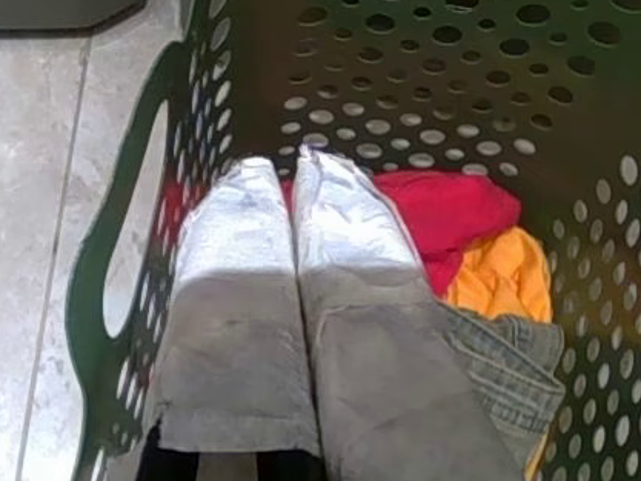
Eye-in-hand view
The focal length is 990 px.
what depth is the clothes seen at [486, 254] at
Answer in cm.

approximately 65 centimetres

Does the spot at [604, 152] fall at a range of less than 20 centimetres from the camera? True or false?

false

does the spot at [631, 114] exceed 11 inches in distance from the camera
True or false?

true

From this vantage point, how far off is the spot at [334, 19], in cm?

approximately 55 centimetres

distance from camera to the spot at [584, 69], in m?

approximately 0.55 metres

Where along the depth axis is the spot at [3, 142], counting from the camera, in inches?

approximately 29 inches

